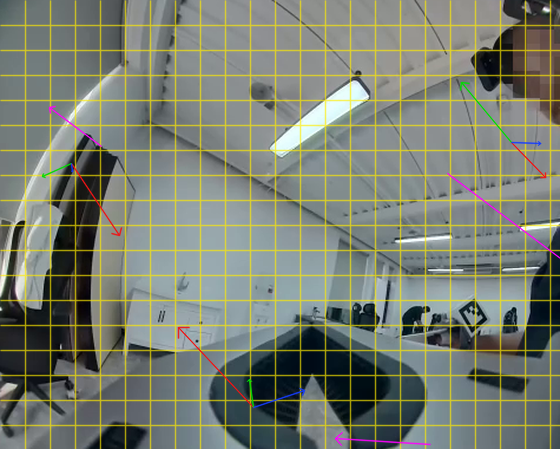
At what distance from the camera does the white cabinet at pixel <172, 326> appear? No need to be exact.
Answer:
1.7 m
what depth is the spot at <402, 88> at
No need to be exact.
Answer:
1.0 m
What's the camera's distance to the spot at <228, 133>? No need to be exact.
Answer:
2.4 m
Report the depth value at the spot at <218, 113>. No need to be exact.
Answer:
2.1 m
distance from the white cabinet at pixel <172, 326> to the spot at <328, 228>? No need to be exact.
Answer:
3.3 m
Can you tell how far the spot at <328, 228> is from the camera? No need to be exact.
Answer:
3.8 m
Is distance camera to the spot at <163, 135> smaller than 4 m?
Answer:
yes
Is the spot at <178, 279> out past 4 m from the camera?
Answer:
no
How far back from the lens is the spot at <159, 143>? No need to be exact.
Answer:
2.3 m
